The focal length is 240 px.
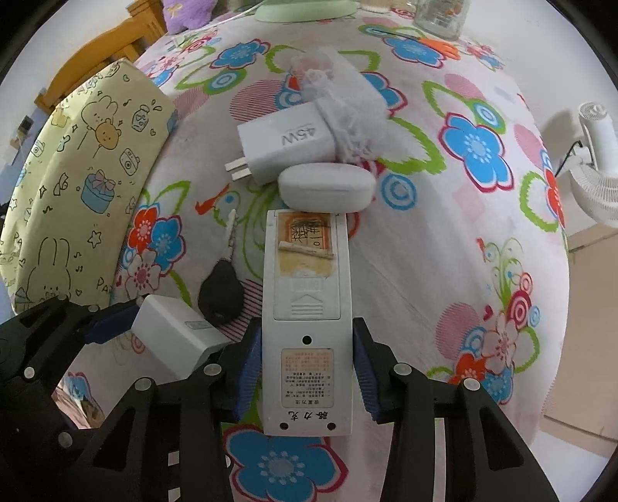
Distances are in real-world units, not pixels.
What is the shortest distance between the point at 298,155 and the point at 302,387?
0.129m

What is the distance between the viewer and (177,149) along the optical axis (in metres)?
0.173

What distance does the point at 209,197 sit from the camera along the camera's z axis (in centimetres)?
15.9

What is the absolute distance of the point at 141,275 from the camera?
0.152 metres

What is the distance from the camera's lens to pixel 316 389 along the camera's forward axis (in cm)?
10.2

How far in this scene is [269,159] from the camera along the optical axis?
0.133 m

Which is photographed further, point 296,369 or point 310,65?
point 310,65

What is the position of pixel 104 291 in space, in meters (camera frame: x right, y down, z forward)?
(-0.167, 0.022, 0.142)

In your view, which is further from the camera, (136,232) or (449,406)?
(136,232)

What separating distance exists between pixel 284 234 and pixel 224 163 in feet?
0.296

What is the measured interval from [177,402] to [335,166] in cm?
13.4

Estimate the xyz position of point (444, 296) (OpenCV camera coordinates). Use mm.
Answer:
(87, 20, 131)

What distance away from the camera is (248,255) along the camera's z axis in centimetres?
14.7

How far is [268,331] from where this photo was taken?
0.362 feet

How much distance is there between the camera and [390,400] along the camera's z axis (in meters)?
0.065

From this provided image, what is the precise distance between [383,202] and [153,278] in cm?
17.3

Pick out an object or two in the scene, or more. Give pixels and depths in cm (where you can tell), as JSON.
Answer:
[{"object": "white oval case", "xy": [326, 187], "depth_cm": 12.0}, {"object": "glass jar", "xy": [440, 15]}, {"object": "floral cloth", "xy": [443, 251], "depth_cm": 13.6}, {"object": "long white remote", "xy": [306, 309], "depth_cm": 11.2}]
